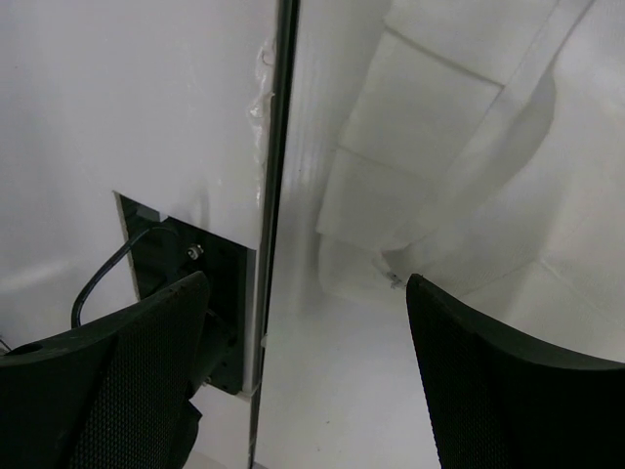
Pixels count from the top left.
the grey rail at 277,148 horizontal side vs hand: Left.
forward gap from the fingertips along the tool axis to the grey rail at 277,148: 108 mm.
